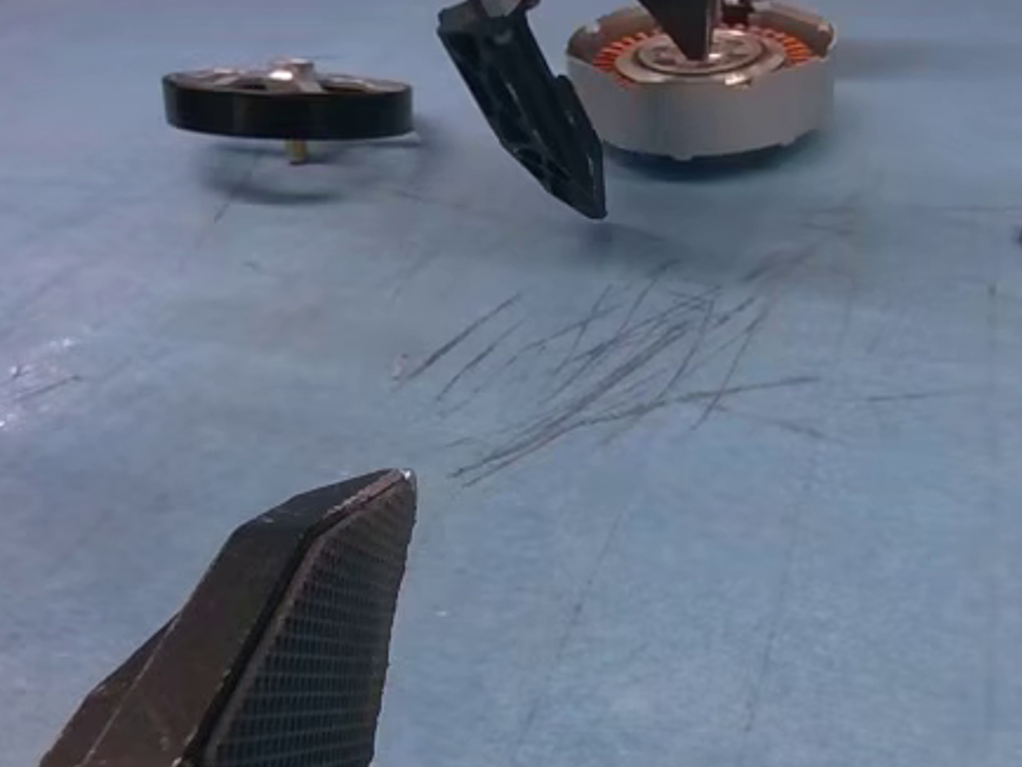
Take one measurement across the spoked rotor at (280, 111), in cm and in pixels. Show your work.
True span: about 8.4 cm
Edges: (170, 123), (411, 97)
Apparent span = sqrt((411 - 170)^2 + (123 - 97)^2) = 242 px
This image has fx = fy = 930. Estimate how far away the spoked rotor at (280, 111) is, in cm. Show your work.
Depth = focal length * true span / apparent span = 930 * 8.4 / 242 = 32.3 cm
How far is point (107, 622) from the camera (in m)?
0.189
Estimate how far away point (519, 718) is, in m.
0.169
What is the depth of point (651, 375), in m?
0.247
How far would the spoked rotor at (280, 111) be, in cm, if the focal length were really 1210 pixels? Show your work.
Depth = focal length * true span / apparent span = 1210 * 8.4 / 242 = 42.0 cm
